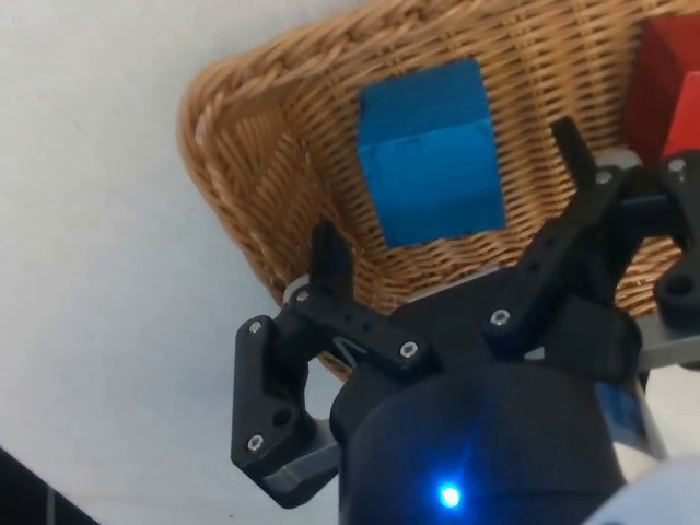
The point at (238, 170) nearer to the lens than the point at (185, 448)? Yes.
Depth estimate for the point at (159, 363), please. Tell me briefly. The camera is separated from the point at (159, 363) by 0.434 m.
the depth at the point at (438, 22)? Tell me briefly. The point at (438, 22) appears at a camera distance of 0.214 m.
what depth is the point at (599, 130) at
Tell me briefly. From the lens, the point at (599, 130) is about 0.295 m away.
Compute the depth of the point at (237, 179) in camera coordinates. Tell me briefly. In camera coordinates, the point at (237, 179) has a depth of 0.261 m.
